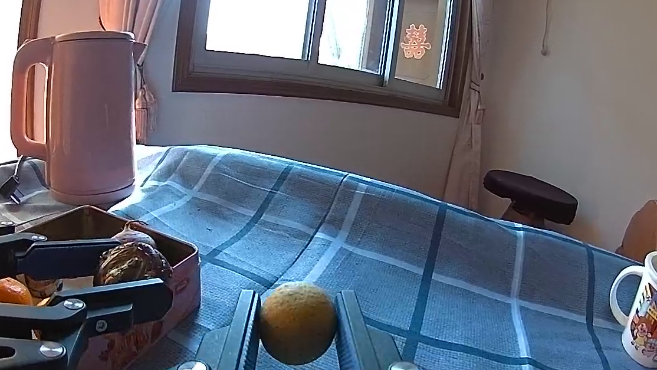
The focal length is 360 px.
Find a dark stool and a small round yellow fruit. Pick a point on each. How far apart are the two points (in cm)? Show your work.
Dark stool: pixel (536, 201), depth ≈ 162.5 cm
Small round yellow fruit: pixel (297, 316), depth ≈ 10.4 cm
Difference across the image ≈ 130.2 cm
Depth difference = 162.5 - 10.4 = 152.1 cm
Total distance = √(difference across the image² + depth difference²) = √(130.2² + 152.1²) = 200.2 cm
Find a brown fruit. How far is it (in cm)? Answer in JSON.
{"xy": [9, 291], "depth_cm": 18.8}
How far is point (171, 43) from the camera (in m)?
1.087
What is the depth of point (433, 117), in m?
2.058
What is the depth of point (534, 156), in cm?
203.9
